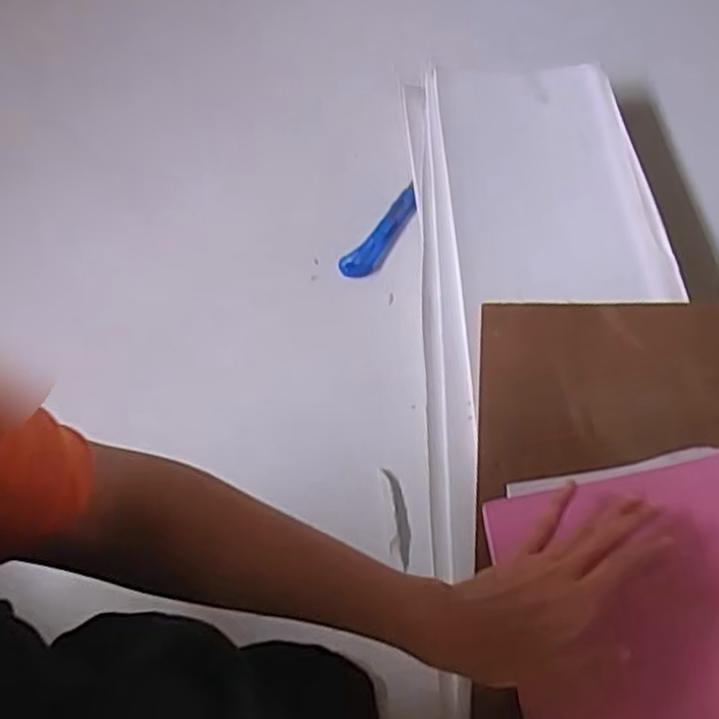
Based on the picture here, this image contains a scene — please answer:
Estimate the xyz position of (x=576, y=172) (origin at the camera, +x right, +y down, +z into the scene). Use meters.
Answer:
(0.244, -0.209, 0.723)

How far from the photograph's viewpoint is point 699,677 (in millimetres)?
430

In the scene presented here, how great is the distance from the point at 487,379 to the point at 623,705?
0.857 feet

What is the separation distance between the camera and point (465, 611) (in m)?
0.435

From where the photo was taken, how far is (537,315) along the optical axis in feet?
2.038

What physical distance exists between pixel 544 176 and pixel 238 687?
0.559 m

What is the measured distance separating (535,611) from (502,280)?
0.389 meters

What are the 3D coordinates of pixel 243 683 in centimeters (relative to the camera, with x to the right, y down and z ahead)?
(-8.0, 24.0, 59.9)

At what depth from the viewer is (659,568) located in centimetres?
44.4

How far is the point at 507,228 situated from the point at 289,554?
1.505ft

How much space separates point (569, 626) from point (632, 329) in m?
0.280

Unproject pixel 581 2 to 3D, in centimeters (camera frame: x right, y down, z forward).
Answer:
(38.6, -62.0, 107.9)

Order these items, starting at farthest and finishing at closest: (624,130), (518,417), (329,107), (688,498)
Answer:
(329,107), (624,130), (518,417), (688,498)

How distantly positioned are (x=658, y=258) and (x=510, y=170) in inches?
8.16

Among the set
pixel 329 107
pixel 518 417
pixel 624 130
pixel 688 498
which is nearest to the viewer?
pixel 688 498

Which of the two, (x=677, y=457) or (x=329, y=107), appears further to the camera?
(x=329, y=107)

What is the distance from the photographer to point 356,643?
564 mm

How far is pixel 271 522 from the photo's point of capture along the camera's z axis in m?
0.433

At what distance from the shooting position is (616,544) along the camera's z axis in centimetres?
44.7

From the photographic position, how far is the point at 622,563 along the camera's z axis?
44.1 centimetres

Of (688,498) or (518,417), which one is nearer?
(688,498)

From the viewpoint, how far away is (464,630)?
1.420 ft

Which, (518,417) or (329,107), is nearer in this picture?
(518,417)
